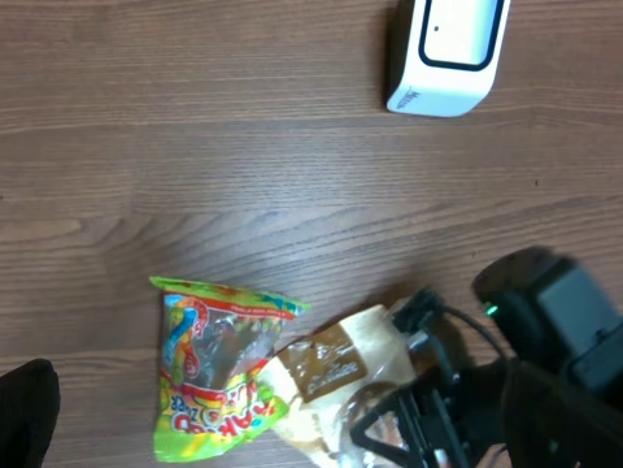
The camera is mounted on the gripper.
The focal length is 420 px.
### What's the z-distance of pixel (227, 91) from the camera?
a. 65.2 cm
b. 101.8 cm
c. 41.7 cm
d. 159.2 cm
c

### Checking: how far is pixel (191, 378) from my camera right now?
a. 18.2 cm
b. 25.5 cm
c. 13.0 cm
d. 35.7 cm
d

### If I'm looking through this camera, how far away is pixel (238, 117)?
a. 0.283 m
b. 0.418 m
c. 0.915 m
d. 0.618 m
b

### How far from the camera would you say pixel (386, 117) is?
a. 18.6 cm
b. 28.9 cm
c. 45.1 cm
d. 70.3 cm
c

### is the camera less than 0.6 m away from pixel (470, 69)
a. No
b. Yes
b

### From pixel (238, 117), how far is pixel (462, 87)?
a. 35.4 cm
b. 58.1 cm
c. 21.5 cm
c

